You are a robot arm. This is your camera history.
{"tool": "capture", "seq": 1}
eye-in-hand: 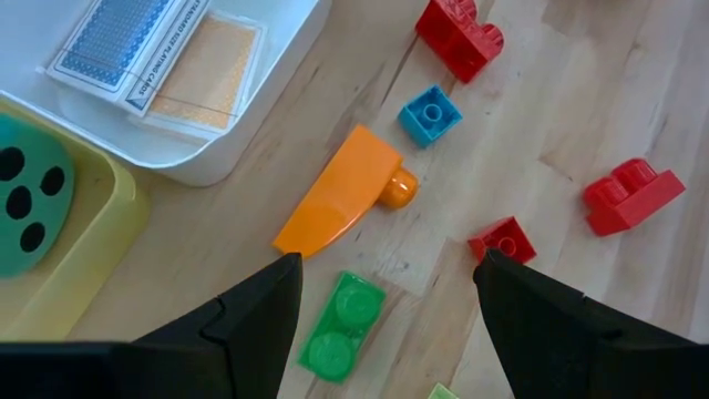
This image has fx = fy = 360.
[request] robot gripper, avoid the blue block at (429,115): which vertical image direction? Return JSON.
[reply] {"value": "down"}
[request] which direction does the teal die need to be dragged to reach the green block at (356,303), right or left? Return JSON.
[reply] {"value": "right"}
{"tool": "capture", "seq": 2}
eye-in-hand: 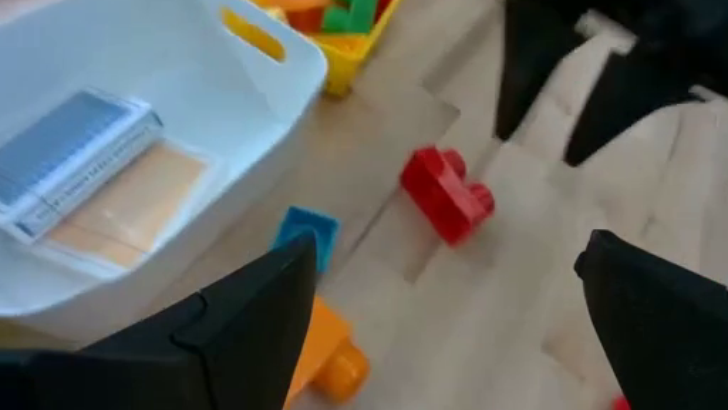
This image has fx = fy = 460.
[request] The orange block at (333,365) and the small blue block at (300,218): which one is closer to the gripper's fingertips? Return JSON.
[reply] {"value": "orange block"}
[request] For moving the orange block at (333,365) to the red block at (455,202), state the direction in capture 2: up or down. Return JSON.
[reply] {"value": "up"}
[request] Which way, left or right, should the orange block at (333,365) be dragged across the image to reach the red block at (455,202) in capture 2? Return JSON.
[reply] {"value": "right"}
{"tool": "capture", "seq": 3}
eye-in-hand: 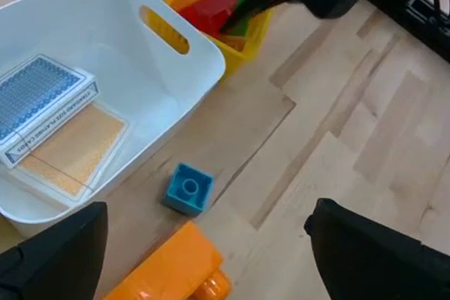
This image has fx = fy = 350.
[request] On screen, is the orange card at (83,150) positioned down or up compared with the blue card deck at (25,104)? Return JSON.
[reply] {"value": "down"}
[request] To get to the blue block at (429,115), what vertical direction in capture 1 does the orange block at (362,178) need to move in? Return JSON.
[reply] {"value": "up"}
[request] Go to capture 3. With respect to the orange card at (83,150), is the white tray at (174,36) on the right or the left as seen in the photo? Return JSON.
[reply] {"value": "right"}
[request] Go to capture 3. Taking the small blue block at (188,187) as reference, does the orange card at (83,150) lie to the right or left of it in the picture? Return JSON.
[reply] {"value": "left"}
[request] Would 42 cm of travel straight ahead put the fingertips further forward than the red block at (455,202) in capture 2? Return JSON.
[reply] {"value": true}
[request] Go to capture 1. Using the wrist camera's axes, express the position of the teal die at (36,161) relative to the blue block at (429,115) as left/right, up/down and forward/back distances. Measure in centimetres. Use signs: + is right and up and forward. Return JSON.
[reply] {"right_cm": -22.1, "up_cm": -4.2, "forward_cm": -7.6}
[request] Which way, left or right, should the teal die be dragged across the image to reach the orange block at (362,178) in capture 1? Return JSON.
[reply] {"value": "right"}
